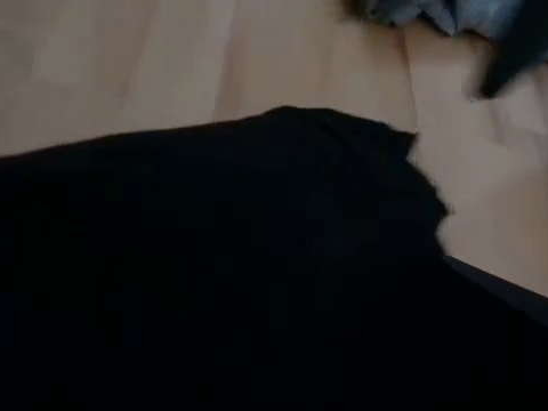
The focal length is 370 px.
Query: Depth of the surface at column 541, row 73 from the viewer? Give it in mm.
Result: 335 millimetres
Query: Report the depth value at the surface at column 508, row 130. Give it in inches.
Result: 11.1 inches
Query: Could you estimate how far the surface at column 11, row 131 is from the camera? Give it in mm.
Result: 174 millimetres
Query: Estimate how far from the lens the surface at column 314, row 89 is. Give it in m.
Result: 0.241 metres
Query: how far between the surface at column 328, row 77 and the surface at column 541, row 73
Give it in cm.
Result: 23.4 centimetres
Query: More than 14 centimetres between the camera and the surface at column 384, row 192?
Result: yes
